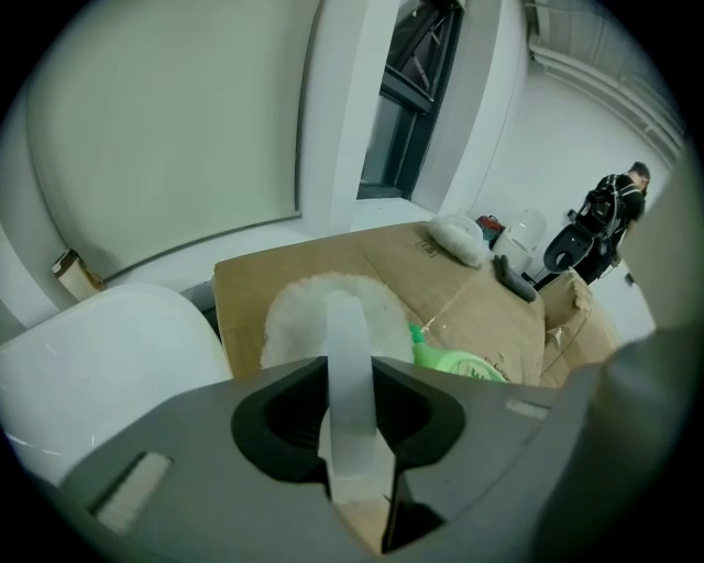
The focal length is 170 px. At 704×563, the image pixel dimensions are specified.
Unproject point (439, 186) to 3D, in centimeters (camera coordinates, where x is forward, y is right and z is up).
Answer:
(90.4, 58.5, 60.4)

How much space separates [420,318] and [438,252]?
0.23m

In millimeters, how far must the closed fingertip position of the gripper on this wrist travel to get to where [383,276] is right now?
190

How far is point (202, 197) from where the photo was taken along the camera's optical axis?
1.135ft

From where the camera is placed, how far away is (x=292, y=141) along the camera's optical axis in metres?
0.40

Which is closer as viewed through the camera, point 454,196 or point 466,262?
point 466,262

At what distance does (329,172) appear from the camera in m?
0.39

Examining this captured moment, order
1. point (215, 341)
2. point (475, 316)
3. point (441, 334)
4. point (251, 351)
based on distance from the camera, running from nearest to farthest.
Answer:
point (251, 351) < point (215, 341) < point (441, 334) < point (475, 316)

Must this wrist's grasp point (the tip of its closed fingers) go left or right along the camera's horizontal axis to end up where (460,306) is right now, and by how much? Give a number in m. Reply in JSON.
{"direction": "right", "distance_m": 0.195}

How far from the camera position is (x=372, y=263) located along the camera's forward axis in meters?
0.30

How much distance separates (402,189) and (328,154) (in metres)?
0.92

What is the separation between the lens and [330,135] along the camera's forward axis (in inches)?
13.03

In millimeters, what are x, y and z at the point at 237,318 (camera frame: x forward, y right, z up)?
(182, -138, -47)

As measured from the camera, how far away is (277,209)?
1.731ft

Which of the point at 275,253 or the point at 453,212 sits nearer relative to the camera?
the point at 275,253

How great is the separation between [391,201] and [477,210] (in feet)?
5.19

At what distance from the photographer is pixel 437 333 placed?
220 millimetres

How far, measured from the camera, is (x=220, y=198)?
382 mm

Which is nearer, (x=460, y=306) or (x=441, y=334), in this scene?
(x=441, y=334)

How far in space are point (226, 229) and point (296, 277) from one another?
409 millimetres

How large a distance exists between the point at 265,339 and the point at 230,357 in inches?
1.77

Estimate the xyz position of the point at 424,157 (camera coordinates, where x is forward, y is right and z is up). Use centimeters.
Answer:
(88.0, 49.3, 79.8)

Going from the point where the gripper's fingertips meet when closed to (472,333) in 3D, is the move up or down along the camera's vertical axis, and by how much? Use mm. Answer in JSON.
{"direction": "down", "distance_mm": 35}

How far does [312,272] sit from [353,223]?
1.493 ft

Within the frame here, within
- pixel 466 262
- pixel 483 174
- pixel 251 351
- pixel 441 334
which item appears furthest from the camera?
pixel 483 174

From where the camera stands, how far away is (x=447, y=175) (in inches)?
33.00

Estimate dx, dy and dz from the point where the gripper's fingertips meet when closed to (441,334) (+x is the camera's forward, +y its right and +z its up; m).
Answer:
(0.110, 0.130, -0.027)
